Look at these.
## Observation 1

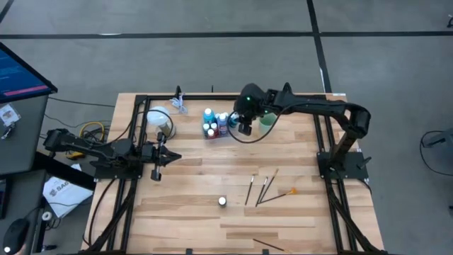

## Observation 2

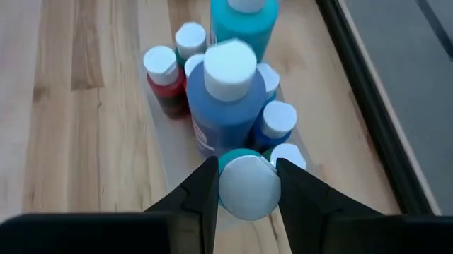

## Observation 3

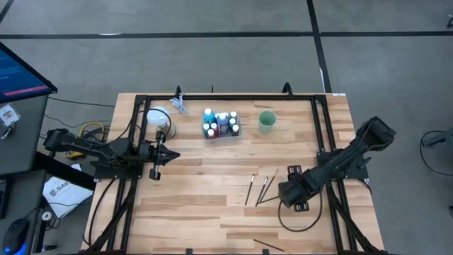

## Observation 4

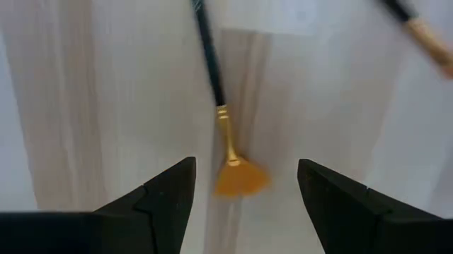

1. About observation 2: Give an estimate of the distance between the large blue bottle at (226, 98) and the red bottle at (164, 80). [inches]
About 4in
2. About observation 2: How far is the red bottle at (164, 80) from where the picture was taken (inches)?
About 8in
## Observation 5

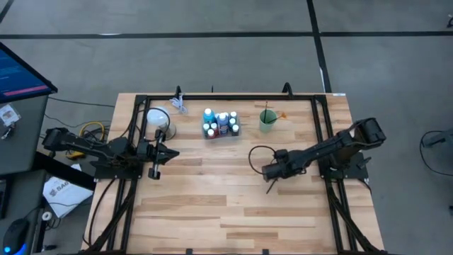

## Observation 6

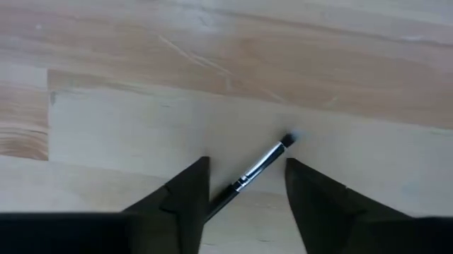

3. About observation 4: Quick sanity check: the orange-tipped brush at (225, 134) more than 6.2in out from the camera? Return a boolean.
False
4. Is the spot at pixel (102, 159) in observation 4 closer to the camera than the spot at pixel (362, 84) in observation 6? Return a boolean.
False
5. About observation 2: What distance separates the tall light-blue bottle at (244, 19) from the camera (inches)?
About 6in
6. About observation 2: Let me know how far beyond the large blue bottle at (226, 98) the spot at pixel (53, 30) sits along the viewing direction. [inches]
About 7in
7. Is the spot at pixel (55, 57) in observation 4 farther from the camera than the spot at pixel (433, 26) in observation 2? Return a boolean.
False
